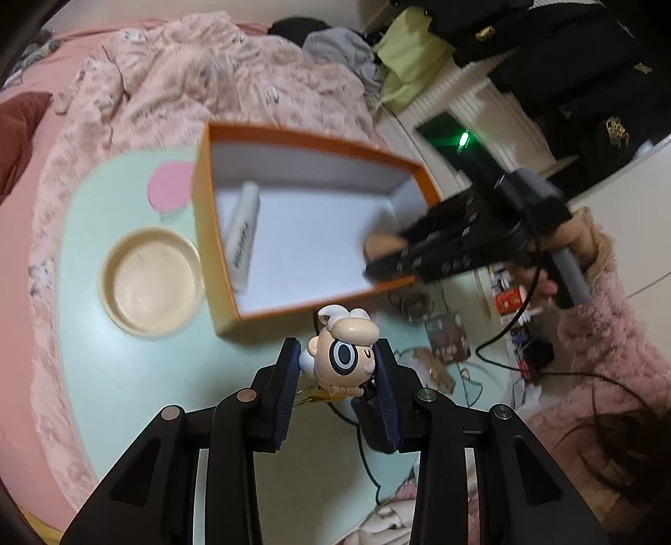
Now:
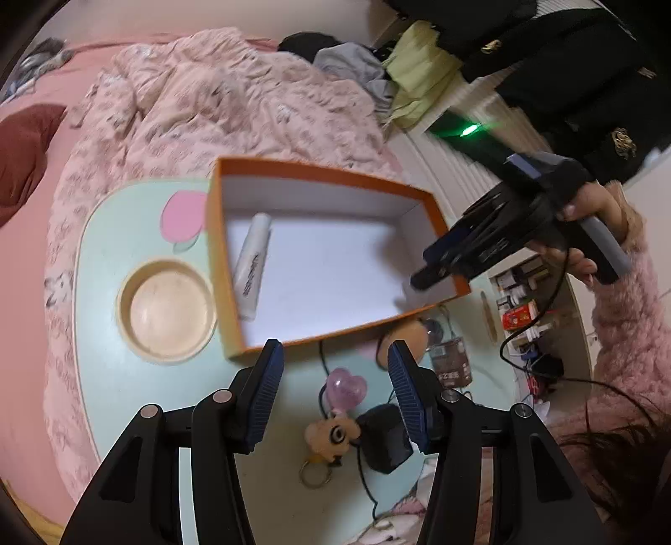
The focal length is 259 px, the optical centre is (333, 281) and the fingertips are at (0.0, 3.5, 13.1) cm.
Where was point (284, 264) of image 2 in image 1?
[275, 235]
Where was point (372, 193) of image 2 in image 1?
[364, 164]
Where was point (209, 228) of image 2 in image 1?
[196, 199]
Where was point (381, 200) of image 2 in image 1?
[372, 171]
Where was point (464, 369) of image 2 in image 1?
[462, 343]
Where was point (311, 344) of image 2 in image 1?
[305, 313]
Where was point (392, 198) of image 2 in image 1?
[384, 169]
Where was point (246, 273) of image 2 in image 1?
[237, 244]
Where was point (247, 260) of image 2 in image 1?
[237, 231]
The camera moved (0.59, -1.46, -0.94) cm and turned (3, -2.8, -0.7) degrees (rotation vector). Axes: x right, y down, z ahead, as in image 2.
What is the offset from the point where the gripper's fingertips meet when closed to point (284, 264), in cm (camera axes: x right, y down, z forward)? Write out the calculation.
Match in image 1: (275, 235)
Lens distortion: too large to triangulate
Estimated depth ≈ 23.1 cm
Right of the camera = (x − centre x) × depth ÷ focal length = (284 − 333) × 23.1 ÷ 259 = -4.4 cm
Down from the camera = (y − centre y) × depth ÷ focal length = (264 − 281) × 23.1 ÷ 259 = -1.5 cm
From the fingertips = (right, down, depth) − fingertips = (-4.4, -1.5, 23.1) − (0.0, 3.5, 13.1) = (-4.4, -5.0, 10.0) cm
Between the fingers? no
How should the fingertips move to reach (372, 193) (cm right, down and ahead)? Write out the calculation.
Match in image 1: (364, 164)
Lens distortion: too large to triangulate
Estimated depth ≈ 26.7 cm
Right of the camera ≈ 4.2 cm
Down from the camera ≈ -9.5 cm
From the fingertips = (right, down, depth) − fingertips = (4.2, -9.5, 26.7) − (0.0, 3.5, 13.1) = (4.2, -13.0, 13.6) cm
Between the fingers? no
